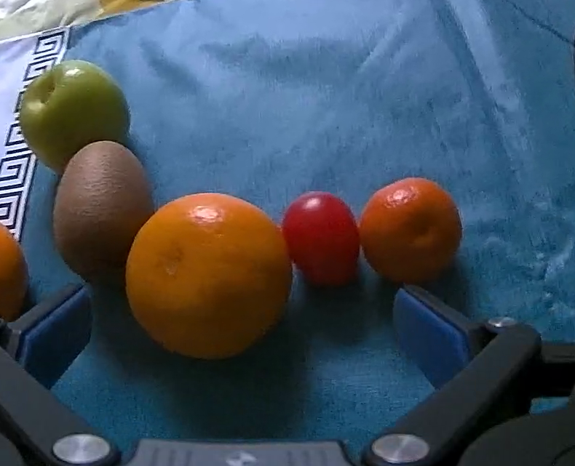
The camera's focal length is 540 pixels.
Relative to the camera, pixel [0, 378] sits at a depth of 0.07 m.
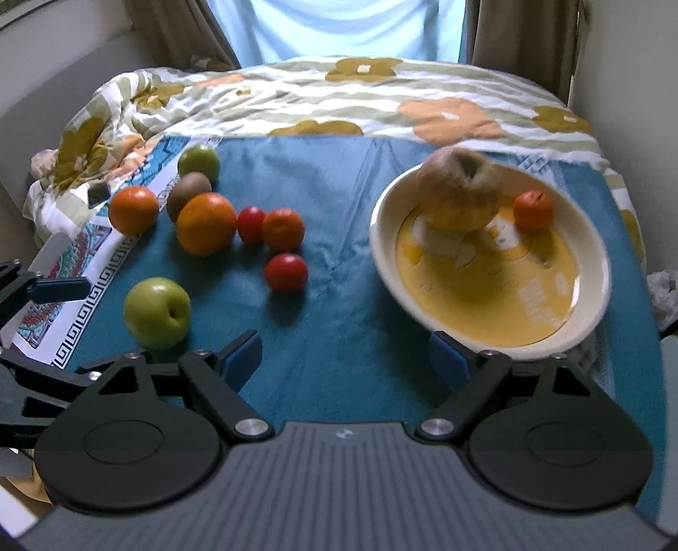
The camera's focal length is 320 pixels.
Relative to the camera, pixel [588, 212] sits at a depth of 0.26 m.
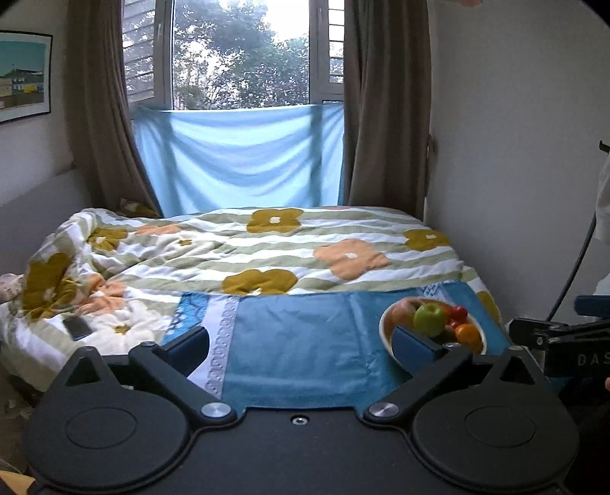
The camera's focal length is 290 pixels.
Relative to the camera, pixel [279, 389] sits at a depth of 0.40 m.
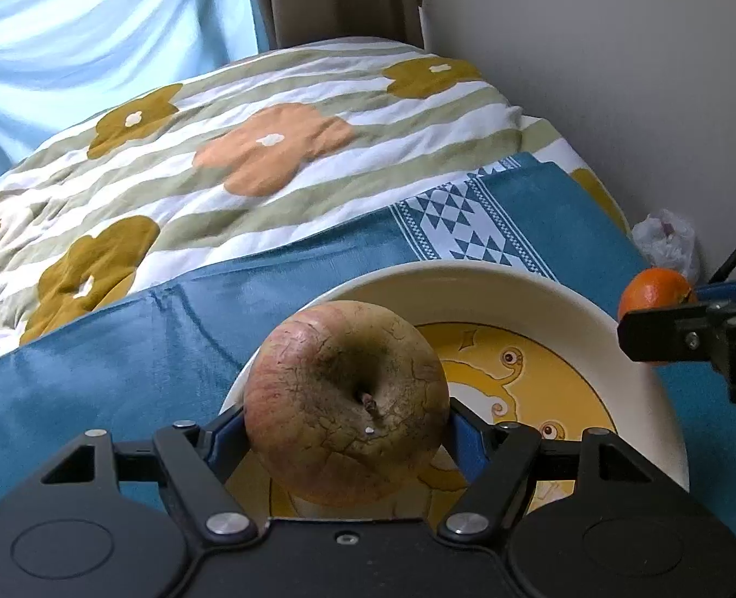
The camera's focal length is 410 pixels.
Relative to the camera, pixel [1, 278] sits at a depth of 0.57 m.
